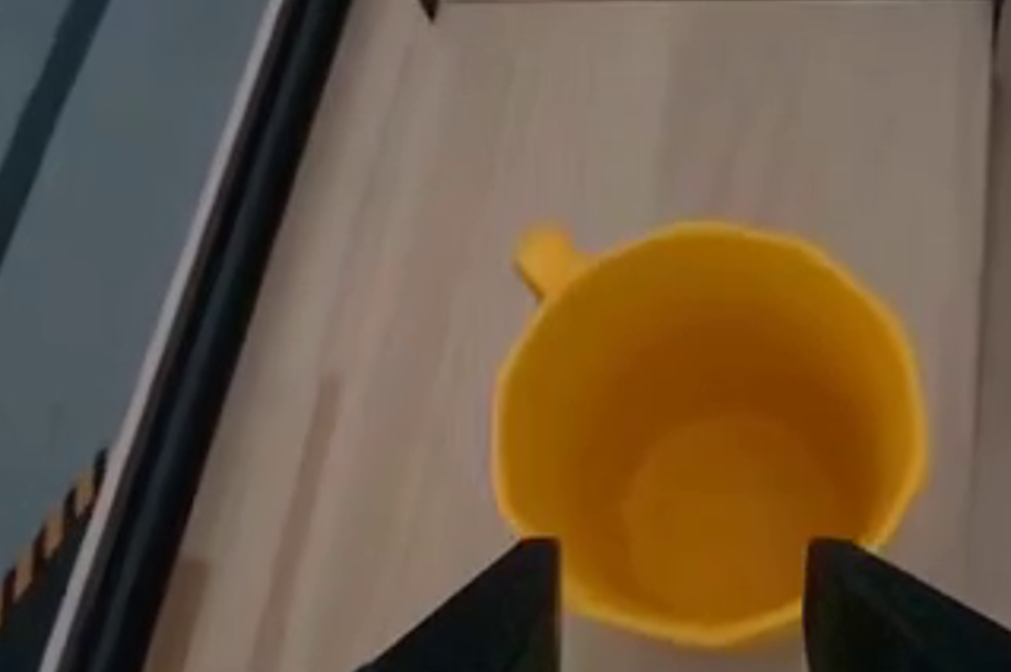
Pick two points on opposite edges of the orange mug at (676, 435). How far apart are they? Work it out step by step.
Physical size ≈ 8.4 cm
Edges: (492, 435), (927, 435)
Apparent size = 927 - 492 = 435 px
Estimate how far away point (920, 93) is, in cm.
32.3
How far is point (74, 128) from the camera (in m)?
1.500
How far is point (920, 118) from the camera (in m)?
0.321
